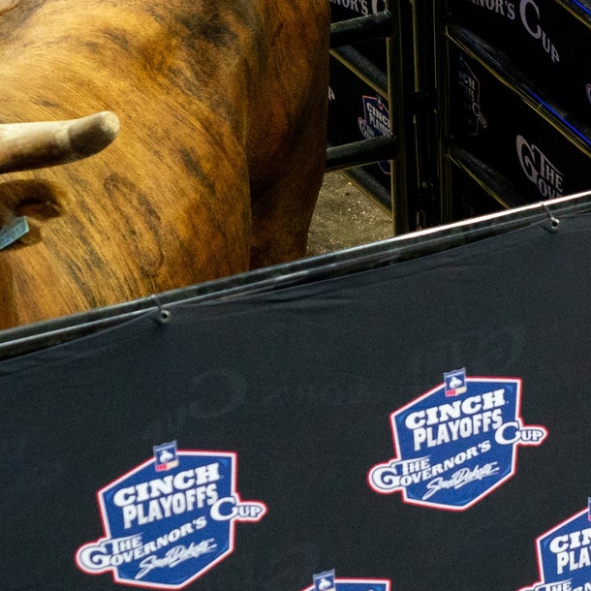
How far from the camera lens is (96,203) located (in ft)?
33.1

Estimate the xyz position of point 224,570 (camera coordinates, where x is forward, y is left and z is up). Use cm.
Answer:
(655, 11, -43)

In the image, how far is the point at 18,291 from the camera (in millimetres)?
9433

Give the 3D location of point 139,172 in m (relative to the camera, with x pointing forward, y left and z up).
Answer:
(10.35, 0.38, 0.30)

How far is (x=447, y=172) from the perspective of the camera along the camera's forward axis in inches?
542

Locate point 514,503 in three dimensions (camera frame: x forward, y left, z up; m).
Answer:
(6.91, -0.36, -0.34)

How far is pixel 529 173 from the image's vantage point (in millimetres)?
12957

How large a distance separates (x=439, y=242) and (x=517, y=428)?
45cm

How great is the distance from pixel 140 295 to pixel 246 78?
119 centimetres

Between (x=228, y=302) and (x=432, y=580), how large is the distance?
0.90 metres

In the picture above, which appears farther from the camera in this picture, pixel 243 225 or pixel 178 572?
pixel 243 225

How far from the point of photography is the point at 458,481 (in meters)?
6.80

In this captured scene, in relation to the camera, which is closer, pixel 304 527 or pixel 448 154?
pixel 304 527

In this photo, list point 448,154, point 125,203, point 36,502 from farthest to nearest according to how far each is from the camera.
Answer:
point 448,154, point 125,203, point 36,502

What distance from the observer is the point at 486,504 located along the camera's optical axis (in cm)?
687

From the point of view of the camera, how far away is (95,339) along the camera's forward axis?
6.07 m

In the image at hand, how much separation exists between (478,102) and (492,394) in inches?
259

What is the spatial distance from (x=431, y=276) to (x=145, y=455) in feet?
1.76

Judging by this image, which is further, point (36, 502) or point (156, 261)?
point (156, 261)

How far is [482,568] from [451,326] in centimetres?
59

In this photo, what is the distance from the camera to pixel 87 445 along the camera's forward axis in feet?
20.2

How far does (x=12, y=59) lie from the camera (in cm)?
1067

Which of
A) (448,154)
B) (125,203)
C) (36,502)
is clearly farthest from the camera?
(448,154)
